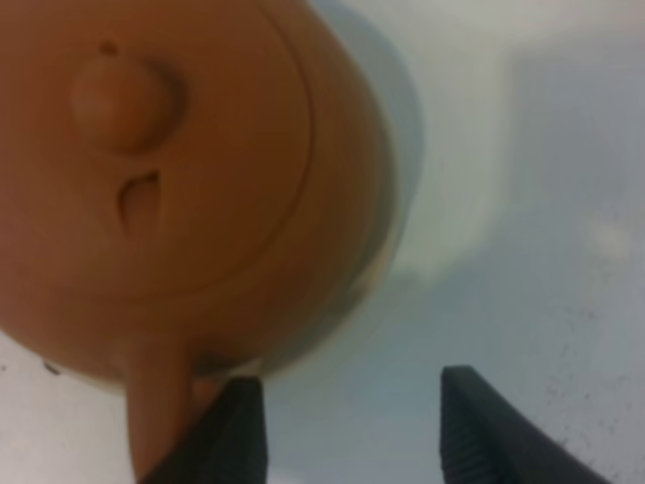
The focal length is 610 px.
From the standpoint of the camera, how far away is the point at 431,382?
17.0 centimetres

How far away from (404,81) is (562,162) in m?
0.052

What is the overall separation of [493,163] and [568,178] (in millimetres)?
23

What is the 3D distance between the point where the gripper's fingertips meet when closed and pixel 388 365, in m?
0.052

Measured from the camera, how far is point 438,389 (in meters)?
0.171

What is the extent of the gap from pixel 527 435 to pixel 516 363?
0.289 feet

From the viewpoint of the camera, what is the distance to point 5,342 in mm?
161

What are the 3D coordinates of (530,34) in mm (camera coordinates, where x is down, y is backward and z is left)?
(-61, -183, -61)

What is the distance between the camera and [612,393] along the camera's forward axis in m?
0.175

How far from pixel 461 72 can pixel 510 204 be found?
0.041m

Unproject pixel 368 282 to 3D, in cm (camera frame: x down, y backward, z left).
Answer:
(1.1, -16.9, -1.2)

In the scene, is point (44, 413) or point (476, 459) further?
point (44, 413)

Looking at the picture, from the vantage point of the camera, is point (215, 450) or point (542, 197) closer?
point (215, 450)

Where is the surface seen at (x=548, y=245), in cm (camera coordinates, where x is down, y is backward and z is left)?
(0.1, -17.8, -6.4)

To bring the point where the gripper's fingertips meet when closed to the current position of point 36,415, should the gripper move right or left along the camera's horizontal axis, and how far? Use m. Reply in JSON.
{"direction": "left", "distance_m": 0.077}

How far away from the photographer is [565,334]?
0.176 metres

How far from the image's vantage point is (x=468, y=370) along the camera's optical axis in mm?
114

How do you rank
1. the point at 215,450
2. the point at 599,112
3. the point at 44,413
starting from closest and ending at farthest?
the point at 215,450 < the point at 44,413 < the point at 599,112

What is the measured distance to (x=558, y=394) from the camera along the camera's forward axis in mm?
174

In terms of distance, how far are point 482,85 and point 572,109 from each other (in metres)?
0.028

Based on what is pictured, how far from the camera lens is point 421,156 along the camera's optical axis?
0.176 m

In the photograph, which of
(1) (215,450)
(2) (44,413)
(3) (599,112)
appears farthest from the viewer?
(3) (599,112)

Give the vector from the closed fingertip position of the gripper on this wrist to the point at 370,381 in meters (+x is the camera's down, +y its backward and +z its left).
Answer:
(0.008, -0.049, -0.010)

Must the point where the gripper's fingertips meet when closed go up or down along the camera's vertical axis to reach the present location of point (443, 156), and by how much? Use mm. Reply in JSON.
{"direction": "up", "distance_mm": 55}

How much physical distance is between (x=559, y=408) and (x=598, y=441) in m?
0.014

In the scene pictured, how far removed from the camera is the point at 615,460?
0.173m

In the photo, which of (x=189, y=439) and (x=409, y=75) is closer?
(x=189, y=439)
